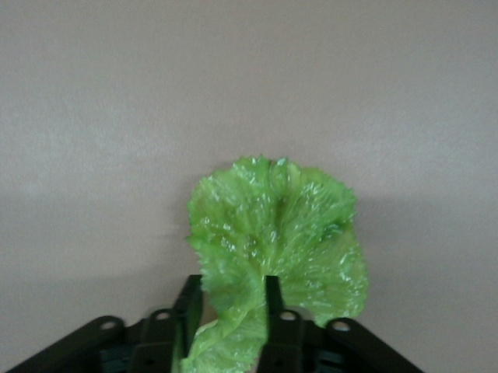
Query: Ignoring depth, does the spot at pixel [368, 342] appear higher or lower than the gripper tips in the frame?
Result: lower
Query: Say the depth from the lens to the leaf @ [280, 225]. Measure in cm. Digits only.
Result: 18.3
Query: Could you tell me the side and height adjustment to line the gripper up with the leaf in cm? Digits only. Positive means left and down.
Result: (-2.8, -3.9)
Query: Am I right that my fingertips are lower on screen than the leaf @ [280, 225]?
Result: yes
